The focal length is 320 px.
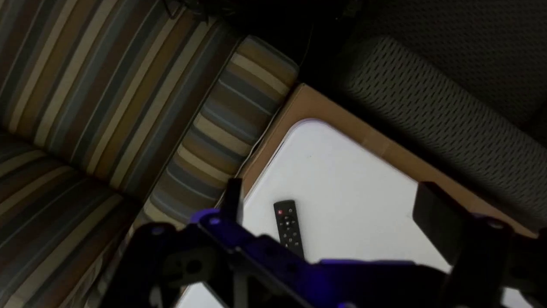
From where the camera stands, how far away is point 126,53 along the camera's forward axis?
0.758 m

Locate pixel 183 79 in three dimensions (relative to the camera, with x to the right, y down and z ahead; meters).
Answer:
(-0.218, -0.182, 0.771)

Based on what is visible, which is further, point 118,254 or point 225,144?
point 118,254

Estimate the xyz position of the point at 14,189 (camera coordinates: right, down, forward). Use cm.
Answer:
(-52.0, 7.1, 63.6)

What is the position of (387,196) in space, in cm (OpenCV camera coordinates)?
(21.2, 7.9, 58.8)

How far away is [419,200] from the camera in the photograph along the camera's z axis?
15.8cm

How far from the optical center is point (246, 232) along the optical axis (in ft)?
0.345

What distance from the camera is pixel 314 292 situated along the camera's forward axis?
0.238ft

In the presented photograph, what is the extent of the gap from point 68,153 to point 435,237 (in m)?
0.891

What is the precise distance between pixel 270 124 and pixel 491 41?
0.585m

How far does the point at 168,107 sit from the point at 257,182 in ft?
1.142

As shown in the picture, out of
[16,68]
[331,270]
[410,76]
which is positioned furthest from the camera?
[16,68]

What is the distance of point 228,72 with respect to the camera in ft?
1.988

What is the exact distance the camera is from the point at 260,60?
610mm

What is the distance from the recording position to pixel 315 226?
599mm

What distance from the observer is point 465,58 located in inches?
30.38

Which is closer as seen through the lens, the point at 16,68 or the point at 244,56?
the point at 244,56

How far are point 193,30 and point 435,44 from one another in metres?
0.577

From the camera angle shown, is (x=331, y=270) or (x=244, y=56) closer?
(x=331, y=270)

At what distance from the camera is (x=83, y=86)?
772 millimetres

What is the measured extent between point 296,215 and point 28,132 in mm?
706

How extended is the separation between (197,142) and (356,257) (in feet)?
1.248

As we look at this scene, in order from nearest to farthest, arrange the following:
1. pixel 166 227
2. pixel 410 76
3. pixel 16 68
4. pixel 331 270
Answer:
pixel 331 270, pixel 166 227, pixel 410 76, pixel 16 68
